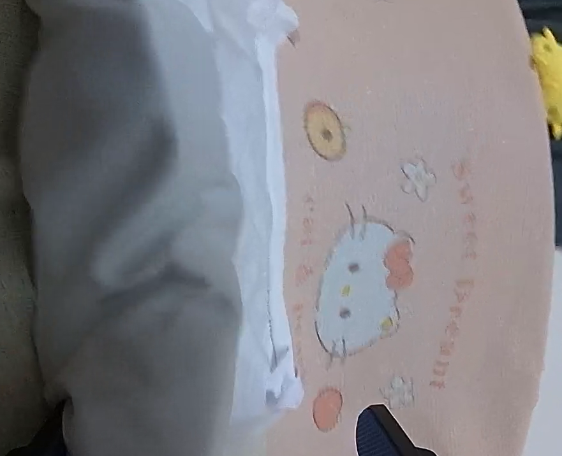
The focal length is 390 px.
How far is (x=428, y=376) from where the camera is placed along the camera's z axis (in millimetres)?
474

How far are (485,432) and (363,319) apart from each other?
0.329 meters

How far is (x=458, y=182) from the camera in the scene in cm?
46.0

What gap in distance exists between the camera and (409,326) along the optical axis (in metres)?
0.452

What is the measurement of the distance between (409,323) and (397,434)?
389 millimetres

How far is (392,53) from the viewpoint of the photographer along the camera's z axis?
0.445m

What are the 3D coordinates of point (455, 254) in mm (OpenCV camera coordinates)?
(221, 27, 462)

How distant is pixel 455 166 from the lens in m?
0.458

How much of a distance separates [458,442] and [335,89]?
523mm

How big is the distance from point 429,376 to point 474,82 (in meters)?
0.403

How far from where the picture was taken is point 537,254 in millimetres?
493

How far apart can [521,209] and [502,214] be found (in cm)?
4.2

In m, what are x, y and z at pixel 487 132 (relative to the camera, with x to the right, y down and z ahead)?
(0.282, -0.138, 0.472)

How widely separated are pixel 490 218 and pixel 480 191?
39 millimetres

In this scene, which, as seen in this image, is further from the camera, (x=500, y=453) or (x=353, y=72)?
(x=500, y=453)

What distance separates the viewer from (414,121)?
0.444 meters

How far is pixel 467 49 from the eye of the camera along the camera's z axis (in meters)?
0.470

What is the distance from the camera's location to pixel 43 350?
8.5 cm

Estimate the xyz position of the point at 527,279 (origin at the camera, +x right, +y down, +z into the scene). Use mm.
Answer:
(366, 60, 492)
